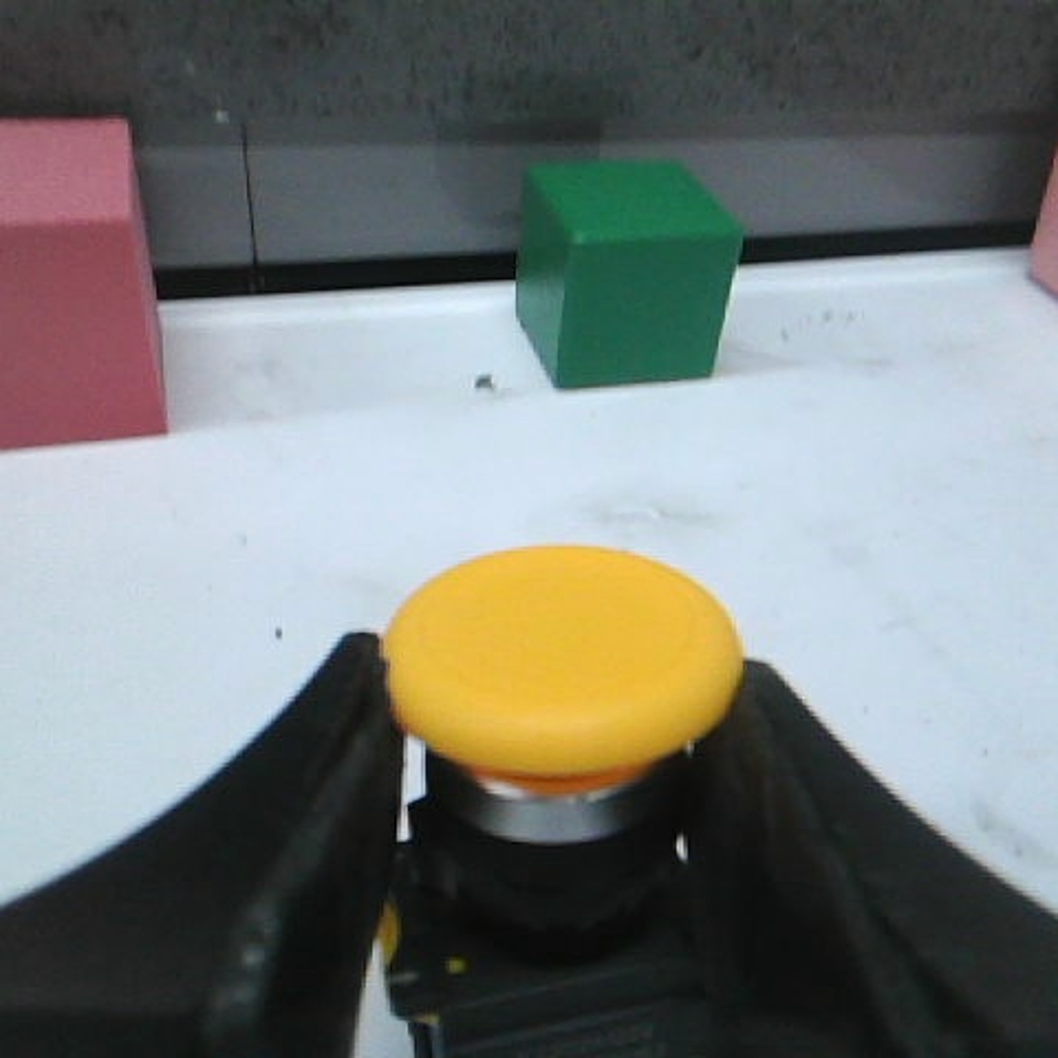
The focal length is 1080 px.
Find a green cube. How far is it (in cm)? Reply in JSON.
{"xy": [631, 247], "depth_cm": 28.1}
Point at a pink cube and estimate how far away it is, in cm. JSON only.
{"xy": [7, 309], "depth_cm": 23.7}
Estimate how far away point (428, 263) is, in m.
0.345
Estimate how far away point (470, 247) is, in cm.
34.5
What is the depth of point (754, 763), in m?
0.096
